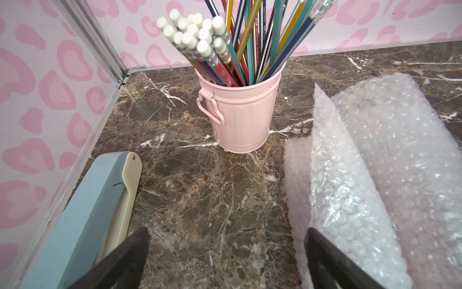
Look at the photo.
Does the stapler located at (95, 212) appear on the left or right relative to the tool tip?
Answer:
Left.
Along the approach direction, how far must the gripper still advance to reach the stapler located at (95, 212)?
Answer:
5.5 cm.
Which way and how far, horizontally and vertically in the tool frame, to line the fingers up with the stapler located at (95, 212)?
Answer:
13.2 cm left, then 4.4 cm down.
